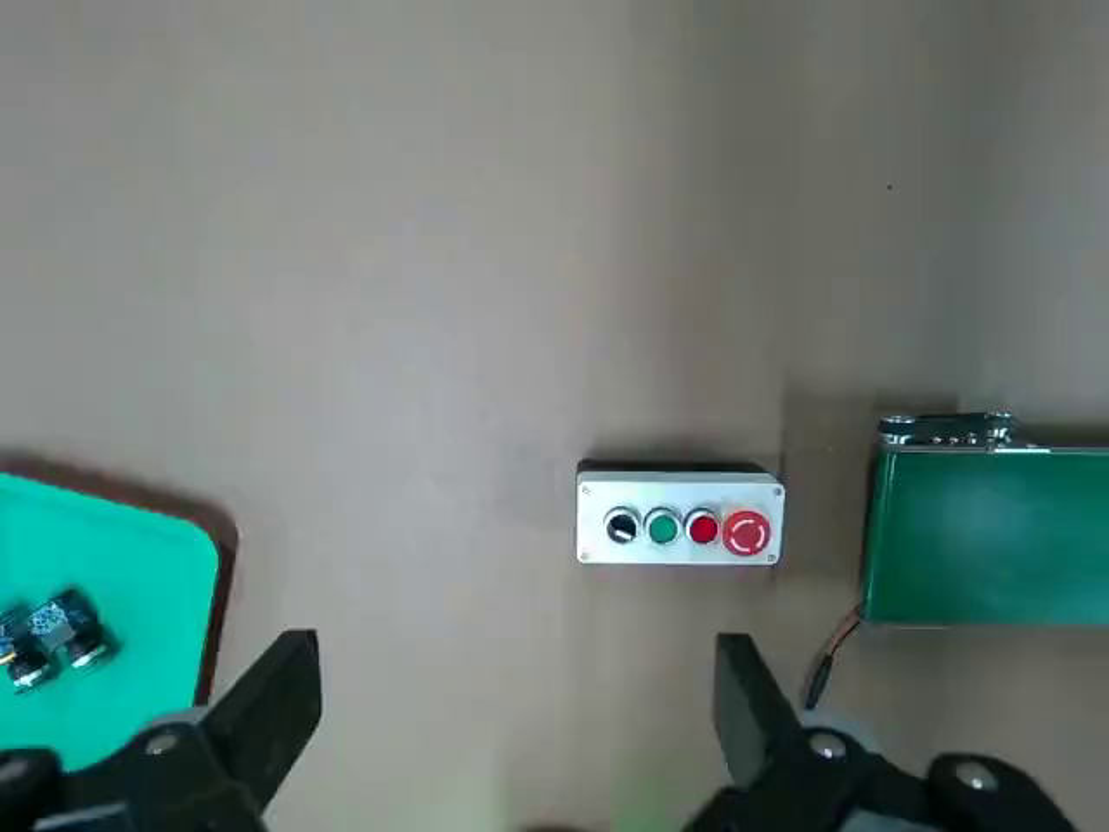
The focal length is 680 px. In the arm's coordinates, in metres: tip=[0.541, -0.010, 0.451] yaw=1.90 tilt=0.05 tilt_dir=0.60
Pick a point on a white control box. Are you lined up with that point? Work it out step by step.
White control box: pixel (680, 519)
Spot straight below the gripper: (550, 395)
Gap right in the picture ≈ 0.107 m
Gap up in the picture ≈ -0.093 m
Picture right, in the arm's axes = (cos(yaw), sin(yaw)) = (cos(1.90), sin(1.90)) = (-0.323, 0.946)
Picture up, in the arm's axes = (-sin(yaw), cos(yaw)) = (-0.946, -0.323)
Move = gap right * picture right + gap up * picture up = 0.107 * (-0.323, 0.946) + (-0.093) * (-0.946, -0.323) = (0.053, 0.131) m
New position = tip + move = (0.541, -0.010) + (0.053, 0.131) = (0.594, 0.121) m
Distance to move = sqrt(0.053^2 + 0.131^2) = 0.141 m
Lined up (within 0.02 m)? 0.141 >= 0.02, so no
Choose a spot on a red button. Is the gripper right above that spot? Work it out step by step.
Red button: pixel (745, 527)
Spot straight below the gripper: (550, 395)
Gap right in the picture ≈ 0.158 m
Gap up in the picture ≈ -0.097 m
Picture right, in the arm's axes = (cos(yaw), sin(yaw)) = (cos(1.90), sin(1.90)) = (-0.323, 0.946)
Picture up, in the arm's axes = (-sin(yaw), cos(yaw)) = (-0.946, -0.323)
Move = gap right * picture right + gap up * picture up = 0.158 * (-0.323, 0.946) + (-0.097) * (-0.946, -0.323) = (0.041, 0.181) m
New position = tip + move = (0.541, -0.010) + (0.041, 0.181) = (0.582, 0.171) m
Distance to move = sqrt(0.041^2 + 0.181^2) = 0.186 m
Lined up (within 0.02 m)? 0.186 >= 0.02, so no
